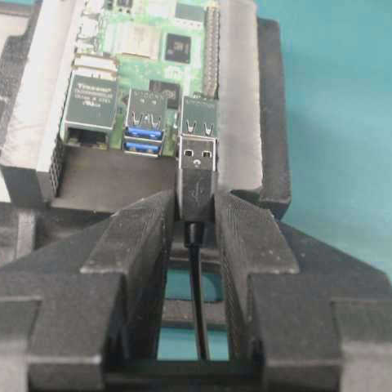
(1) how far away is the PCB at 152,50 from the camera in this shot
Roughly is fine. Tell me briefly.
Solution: 21 centimetres, roughly.
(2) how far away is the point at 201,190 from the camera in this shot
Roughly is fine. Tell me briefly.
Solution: 17 centimetres, roughly.
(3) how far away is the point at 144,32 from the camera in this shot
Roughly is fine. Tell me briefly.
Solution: 22 centimetres, roughly.
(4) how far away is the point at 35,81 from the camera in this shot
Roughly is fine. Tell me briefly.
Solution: 20 centimetres, roughly.
